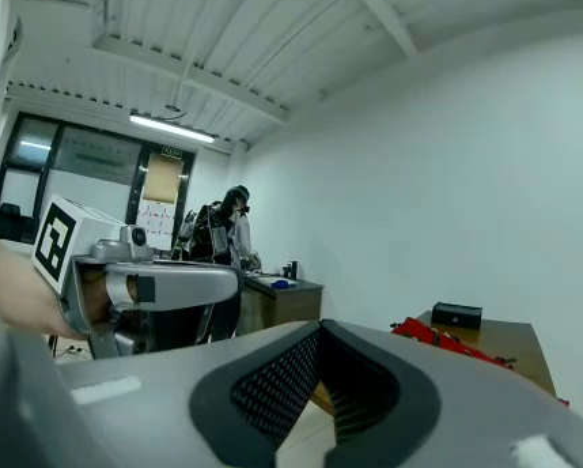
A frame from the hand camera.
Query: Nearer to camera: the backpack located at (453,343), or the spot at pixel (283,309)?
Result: backpack located at (453,343)
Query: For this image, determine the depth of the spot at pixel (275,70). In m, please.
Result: 1.846
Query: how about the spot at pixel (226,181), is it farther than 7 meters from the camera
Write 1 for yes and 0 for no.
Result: 0
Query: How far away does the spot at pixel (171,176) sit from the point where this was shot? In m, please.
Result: 3.489
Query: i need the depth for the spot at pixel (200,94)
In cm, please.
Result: 232.4
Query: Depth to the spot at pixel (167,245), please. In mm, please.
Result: 3573
